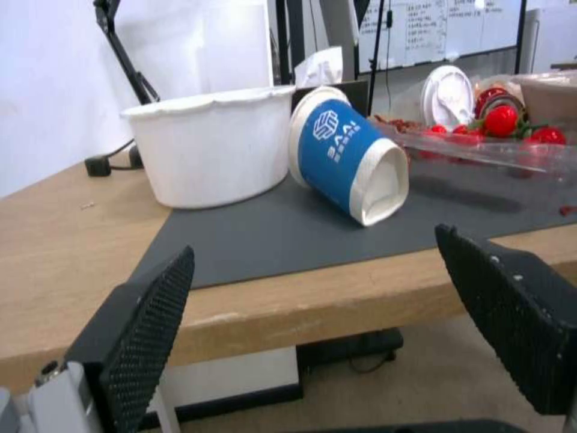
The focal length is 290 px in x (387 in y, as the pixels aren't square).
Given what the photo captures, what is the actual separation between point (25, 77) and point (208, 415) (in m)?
0.910

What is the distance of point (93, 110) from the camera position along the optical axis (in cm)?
72.9

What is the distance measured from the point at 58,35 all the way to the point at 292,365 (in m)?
0.958

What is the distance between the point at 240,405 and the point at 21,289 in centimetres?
90.3

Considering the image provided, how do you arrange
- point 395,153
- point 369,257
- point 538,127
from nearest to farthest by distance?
point 369,257 < point 395,153 < point 538,127

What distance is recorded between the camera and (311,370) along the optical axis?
113.1cm

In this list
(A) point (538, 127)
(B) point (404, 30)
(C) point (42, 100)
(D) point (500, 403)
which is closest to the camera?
(A) point (538, 127)

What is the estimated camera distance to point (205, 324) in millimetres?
177

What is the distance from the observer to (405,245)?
8.66 inches

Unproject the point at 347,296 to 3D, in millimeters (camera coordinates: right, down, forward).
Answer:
(36, 36, 183)

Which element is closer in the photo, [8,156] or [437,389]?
[8,156]

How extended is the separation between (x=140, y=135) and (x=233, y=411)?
91.5 centimetres

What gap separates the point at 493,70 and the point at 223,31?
3153mm

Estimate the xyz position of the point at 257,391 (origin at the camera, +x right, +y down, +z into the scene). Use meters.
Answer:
(-0.112, 0.451, 1.022)

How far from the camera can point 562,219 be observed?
223mm

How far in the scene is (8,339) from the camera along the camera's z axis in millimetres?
184

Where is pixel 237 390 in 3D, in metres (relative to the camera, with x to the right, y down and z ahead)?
(-0.182, 0.443, 1.011)

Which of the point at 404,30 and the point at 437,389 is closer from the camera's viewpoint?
the point at 437,389

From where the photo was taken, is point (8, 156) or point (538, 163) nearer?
point (538, 163)

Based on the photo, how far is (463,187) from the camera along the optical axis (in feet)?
0.980

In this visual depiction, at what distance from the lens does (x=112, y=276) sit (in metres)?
0.235

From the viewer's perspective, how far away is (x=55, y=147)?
0.741m

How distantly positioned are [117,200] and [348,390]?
0.918 metres
